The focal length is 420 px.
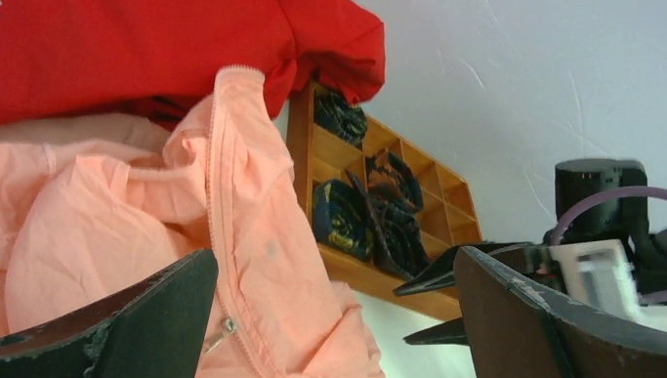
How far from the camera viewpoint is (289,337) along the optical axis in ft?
1.092

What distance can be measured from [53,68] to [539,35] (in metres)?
0.617

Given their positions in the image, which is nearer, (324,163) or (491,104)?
(324,163)

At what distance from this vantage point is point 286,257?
0.323 metres

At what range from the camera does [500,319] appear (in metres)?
0.105

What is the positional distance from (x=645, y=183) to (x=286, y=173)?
11.12 inches

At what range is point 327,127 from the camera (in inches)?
20.82

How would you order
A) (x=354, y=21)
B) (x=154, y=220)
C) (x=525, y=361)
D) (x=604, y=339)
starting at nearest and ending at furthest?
(x=604, y=339)
(x=525, y=361)
(x=154, y=220)
(x=354, y=21)

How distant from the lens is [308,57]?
519 mm

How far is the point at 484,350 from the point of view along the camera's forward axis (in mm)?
116

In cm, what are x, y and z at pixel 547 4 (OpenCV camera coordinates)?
(30.9, -26.7, 60.9)

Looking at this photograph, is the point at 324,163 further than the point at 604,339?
Yes

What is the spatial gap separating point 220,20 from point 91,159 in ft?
0.514

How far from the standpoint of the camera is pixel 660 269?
31.6 centimetres

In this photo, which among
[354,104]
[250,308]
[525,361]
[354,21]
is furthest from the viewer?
[354,104]

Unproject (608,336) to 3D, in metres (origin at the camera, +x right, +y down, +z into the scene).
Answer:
(0.047, 0.025, 0.070)

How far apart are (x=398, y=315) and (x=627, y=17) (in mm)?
502

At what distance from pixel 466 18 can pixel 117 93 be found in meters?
0.559

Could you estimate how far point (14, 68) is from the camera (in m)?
0.268

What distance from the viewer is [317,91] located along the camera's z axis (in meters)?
0.552

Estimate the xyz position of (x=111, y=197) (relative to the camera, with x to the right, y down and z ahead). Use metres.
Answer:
(-0.127, 0.005, 0.242)

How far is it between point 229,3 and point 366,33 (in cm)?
16.6

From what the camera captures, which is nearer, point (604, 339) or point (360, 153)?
point (604, 339)
